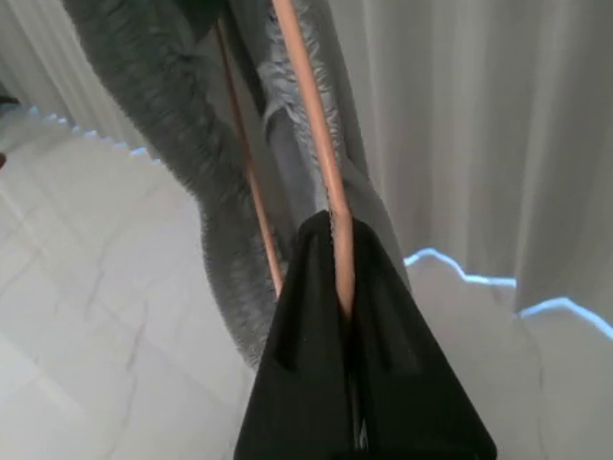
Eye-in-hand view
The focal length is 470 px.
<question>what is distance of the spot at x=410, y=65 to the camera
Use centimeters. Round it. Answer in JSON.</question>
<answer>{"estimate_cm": 115}</answer>
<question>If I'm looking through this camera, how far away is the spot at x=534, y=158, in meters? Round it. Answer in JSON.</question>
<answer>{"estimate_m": 1.06}</answer>
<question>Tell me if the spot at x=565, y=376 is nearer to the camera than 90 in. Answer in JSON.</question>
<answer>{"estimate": true}</answer>
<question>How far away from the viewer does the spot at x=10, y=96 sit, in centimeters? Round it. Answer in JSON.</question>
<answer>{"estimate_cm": 317}</answer>
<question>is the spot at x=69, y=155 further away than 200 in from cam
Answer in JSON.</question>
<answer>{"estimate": false}</answer>
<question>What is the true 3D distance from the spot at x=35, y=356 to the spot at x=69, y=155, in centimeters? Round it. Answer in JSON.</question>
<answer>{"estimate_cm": 138}</answer>
